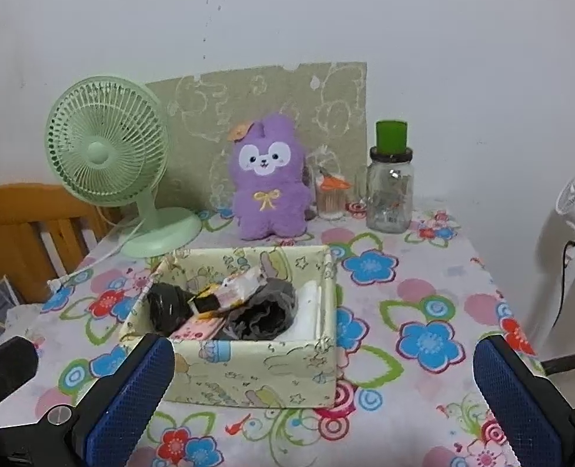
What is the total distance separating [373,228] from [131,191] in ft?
1.357

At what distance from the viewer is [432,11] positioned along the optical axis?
53.7 cm

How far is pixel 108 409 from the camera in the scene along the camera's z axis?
73 millimetres

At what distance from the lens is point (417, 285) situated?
472 millimetres

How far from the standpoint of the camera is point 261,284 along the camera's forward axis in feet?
1.204

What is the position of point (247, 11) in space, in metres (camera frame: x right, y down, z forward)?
(-0.083, -0.405, 0.572)

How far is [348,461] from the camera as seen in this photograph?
268 mm

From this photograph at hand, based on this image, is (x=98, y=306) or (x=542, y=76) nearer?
(x=98, y=306)

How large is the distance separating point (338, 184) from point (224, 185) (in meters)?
0.255

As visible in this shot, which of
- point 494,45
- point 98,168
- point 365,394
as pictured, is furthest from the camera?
point 494,45

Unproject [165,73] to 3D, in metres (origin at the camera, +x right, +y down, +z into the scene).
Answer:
(-0.246, -0.313, 0.637)

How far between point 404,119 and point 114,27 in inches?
24.28

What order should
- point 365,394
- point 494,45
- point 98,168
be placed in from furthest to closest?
point 494,45 > point 98,168 > point 365,394

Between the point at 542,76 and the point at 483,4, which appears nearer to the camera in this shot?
the point at 483,4

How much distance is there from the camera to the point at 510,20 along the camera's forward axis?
1.695 ft

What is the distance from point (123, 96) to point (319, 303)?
39.4 centimetres

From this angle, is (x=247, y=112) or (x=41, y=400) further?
(x=247, y=112)

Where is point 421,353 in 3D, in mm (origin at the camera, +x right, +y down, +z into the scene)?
(147, 135, 366)

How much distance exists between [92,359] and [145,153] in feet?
0.985

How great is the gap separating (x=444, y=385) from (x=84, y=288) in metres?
0.553

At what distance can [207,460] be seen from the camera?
0.919 feet

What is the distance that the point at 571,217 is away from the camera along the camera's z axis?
54.0 centimetres

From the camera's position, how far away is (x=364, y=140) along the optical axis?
26.46 inches
